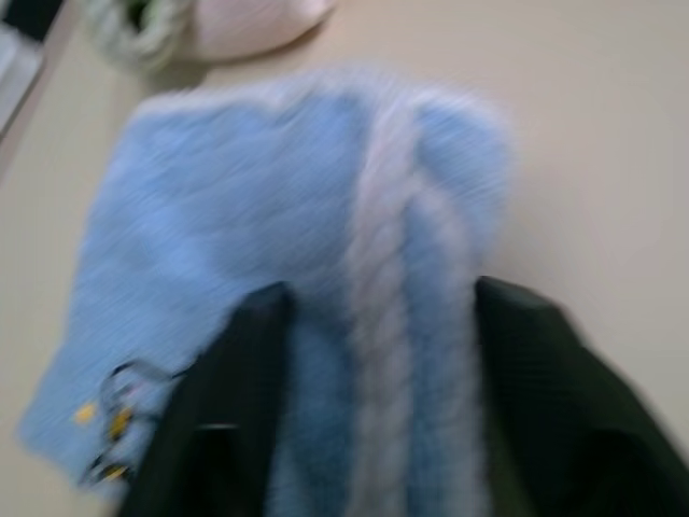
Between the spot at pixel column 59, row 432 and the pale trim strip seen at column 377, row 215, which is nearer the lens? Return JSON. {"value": "pale trim strip seen at column 377, row 215"}
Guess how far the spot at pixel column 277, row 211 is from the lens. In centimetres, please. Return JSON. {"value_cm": 10.4}
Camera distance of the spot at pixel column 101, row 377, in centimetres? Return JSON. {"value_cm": 11.9}
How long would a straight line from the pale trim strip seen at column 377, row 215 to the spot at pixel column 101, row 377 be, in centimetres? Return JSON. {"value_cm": 9.3}
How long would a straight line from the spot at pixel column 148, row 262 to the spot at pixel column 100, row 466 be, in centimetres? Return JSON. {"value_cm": 5.5}
